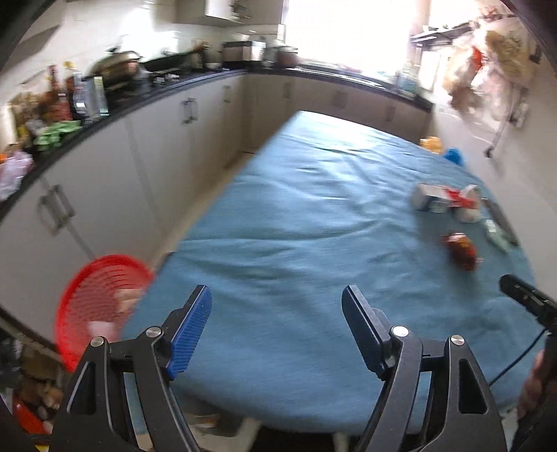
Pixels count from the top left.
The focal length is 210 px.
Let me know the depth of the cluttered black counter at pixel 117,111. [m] 0.506 m
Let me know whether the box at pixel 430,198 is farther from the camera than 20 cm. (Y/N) Y
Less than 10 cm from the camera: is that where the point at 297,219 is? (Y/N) N
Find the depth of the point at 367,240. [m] 0.244 m
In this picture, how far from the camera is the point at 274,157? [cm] 35.8 cm
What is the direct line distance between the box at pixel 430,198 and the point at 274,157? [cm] 27.7 cm
